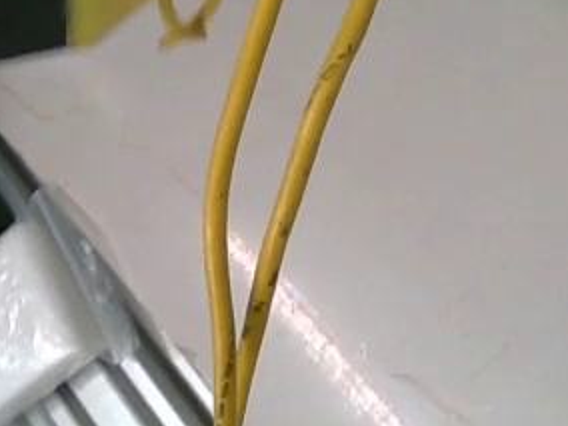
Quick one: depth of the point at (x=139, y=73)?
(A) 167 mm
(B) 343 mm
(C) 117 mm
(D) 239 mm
B
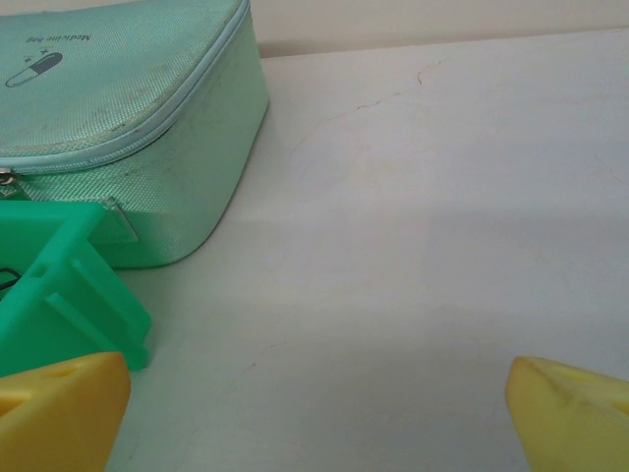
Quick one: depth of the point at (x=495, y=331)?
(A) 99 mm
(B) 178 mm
B
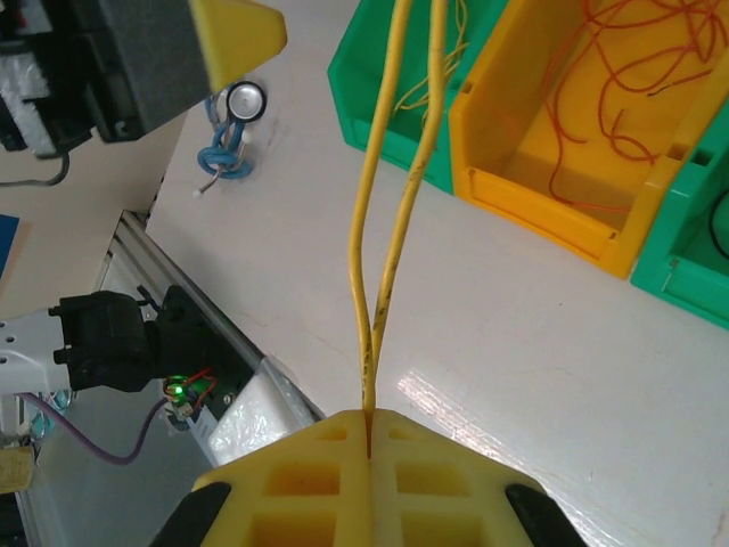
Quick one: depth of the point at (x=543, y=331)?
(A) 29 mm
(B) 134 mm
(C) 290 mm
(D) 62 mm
C
